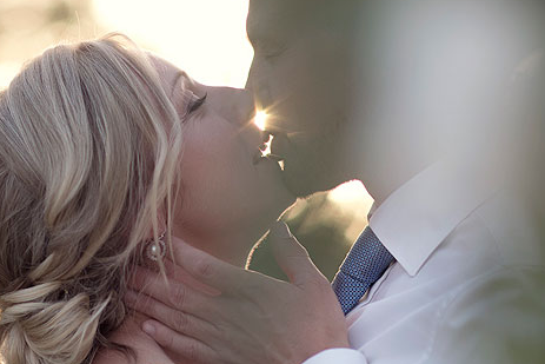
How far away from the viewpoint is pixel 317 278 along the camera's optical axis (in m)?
2.25

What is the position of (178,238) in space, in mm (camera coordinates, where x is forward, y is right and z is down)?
(2483, -219, 131)

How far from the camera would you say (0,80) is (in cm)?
270

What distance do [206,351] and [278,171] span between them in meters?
0.45

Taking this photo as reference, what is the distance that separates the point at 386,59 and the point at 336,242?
1306mm

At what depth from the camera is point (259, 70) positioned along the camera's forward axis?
8.00 ft

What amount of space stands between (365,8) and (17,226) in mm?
1091

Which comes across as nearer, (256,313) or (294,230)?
(256,313)

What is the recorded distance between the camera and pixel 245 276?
2.28m

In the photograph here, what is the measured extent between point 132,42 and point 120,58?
11cm

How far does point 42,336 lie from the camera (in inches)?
94.8

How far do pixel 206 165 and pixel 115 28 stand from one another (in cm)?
52

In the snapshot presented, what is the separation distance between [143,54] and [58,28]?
1270 cm

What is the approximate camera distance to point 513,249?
83 centimetres

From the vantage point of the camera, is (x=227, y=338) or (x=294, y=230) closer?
(x=227, y=338)

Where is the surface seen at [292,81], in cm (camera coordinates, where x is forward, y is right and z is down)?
(236, 4, -22)

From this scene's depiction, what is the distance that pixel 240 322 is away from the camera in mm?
2251

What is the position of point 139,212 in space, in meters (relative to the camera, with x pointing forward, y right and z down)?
(2.39, -0.30, 0.07)

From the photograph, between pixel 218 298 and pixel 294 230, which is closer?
pixel 218 298

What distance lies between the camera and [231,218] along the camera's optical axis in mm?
2478

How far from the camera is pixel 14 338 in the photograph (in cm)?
247
